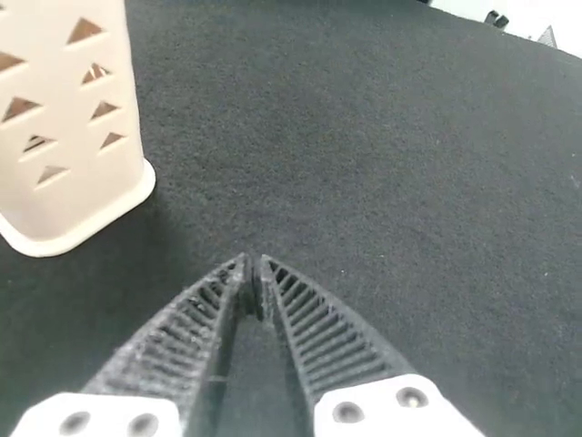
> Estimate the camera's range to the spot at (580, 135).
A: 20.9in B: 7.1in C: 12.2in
C: 12.2in
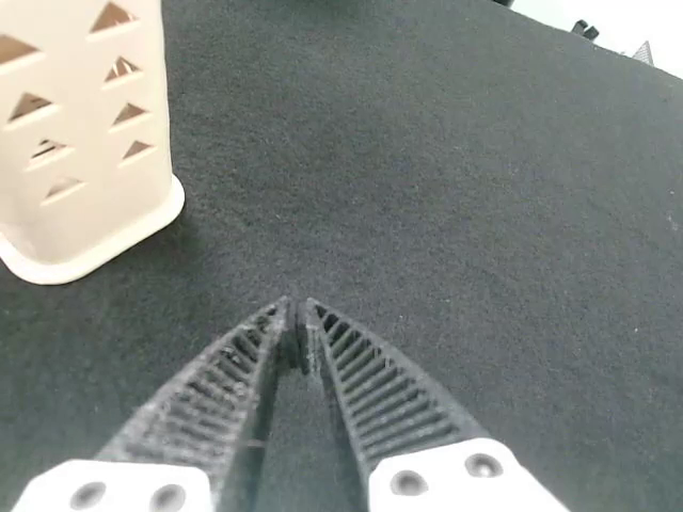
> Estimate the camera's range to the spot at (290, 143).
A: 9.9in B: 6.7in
A: 9.9in
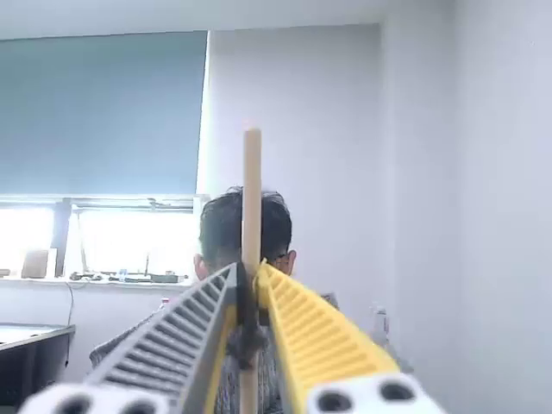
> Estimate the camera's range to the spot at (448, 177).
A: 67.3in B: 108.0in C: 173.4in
A: 67.3in
